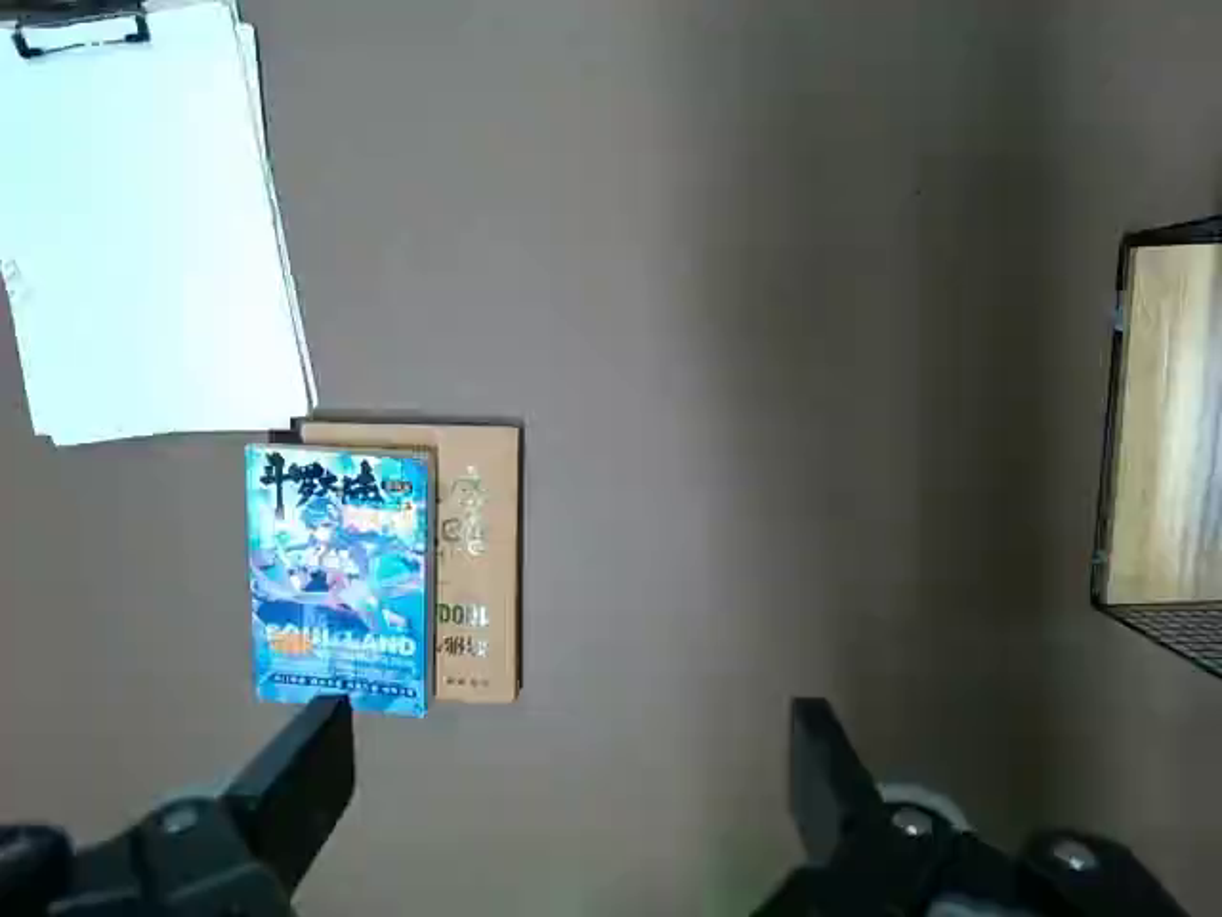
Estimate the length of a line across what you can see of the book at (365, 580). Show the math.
Physical span ≈ 14.7 cm
Edges: (251, 580), (432, 580)
Apparent span = 432 - 251 = 181 px
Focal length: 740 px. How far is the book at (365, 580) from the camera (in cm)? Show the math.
Distance from the camera = focal length * physical span / apparent span = 740 * 14.7 / 181 = 60.1 cm
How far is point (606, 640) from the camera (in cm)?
62.3
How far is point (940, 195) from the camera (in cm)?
55.4
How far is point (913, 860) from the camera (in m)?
0.088
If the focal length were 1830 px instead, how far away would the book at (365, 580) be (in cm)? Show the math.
Distance from the camera = focal length * physical span / apparent span = 1830 * 14.7 / 181 = 148.6 cm
